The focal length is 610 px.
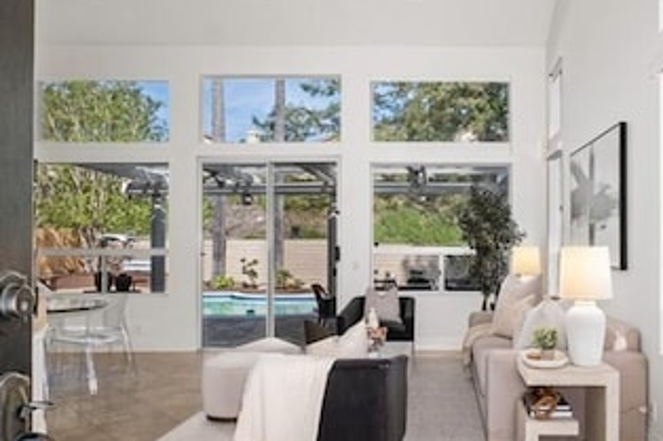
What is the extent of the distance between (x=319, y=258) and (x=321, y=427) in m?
4.24

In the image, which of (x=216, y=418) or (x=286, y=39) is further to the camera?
(x=286, y=39)

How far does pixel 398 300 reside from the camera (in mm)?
6645

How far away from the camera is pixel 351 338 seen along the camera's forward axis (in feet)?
12.1

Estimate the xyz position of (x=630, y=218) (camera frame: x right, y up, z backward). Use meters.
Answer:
(2.00, 0.02, -3.79)

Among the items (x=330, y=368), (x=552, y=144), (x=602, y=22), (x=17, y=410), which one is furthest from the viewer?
(x=552, y=144)

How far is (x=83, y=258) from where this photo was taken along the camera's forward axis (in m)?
7.85

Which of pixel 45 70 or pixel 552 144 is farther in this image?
pixel 45 70

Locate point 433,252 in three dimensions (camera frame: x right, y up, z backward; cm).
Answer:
(125, -38, -722)

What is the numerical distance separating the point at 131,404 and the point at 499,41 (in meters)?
5.29

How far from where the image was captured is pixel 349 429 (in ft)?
10.8

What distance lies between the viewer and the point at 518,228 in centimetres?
680

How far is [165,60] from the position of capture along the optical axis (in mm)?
7761

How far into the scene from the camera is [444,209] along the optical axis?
7201 mm

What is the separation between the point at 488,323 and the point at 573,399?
2.22m

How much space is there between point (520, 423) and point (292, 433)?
1265 mm

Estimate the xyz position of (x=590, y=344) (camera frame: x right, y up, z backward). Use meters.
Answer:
(1.43, -0.69, -3.16)

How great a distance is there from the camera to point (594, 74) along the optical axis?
467 cm

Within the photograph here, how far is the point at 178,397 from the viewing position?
5.40 m

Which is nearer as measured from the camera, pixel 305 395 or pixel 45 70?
pixel 305 395

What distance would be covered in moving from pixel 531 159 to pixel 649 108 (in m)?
3.51

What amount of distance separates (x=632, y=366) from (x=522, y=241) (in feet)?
11.3

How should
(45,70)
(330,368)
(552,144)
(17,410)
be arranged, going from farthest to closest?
1. (45,70)
2. (552,144)
3. (330,368)
4. (17,410)
